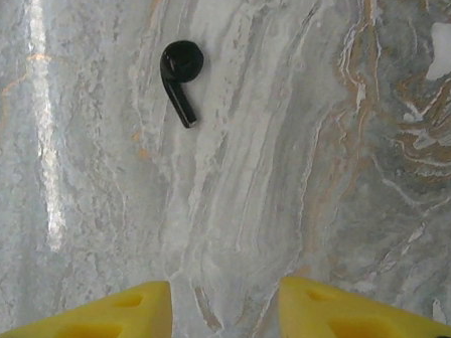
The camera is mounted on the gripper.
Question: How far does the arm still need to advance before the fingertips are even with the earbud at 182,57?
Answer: 78 millimetres

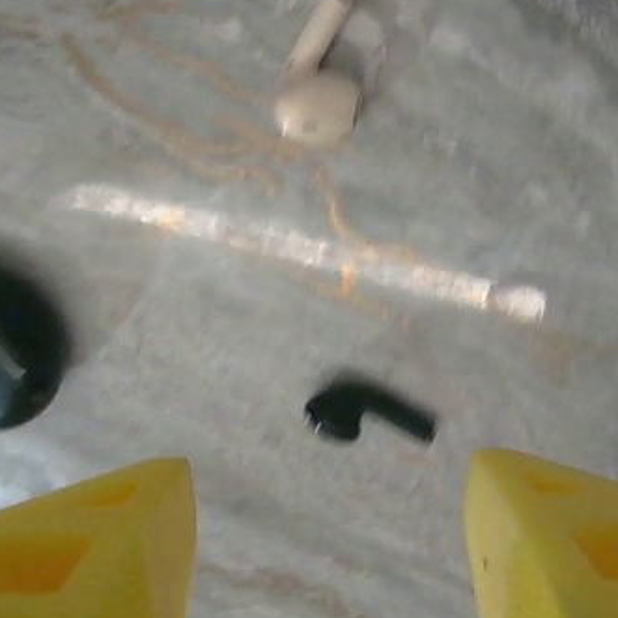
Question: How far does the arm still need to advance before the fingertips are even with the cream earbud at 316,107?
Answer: 76 millimetres

